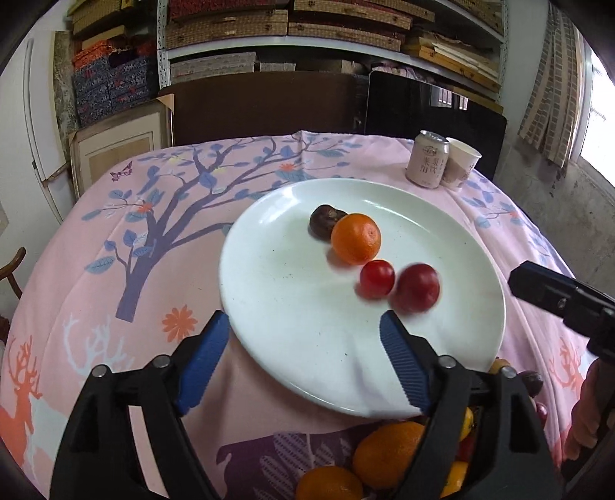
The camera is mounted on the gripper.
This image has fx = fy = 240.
Which has more distance from the camera: the surface at (175, 91) or the surface at (145, 199)?
the surface at (175, 91)
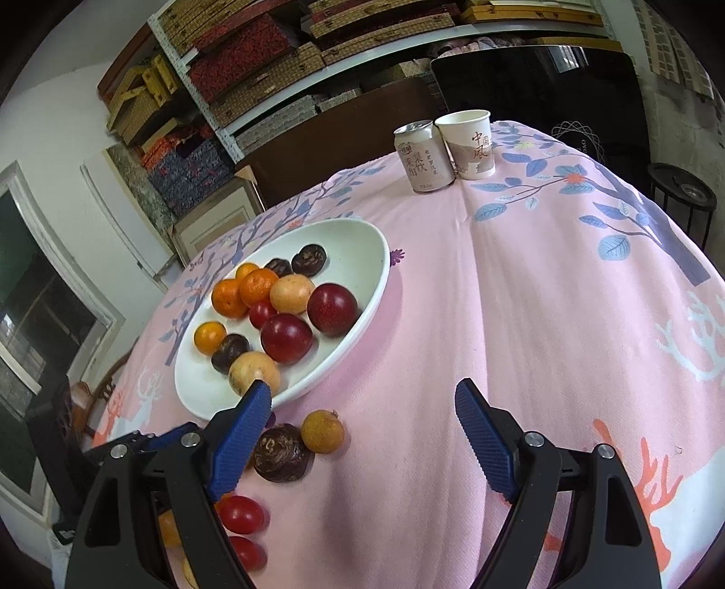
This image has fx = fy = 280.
Which has more distance from the camera: the surface at (553, 384) or the surface at (138, 209)?
the surface at (138, 209)
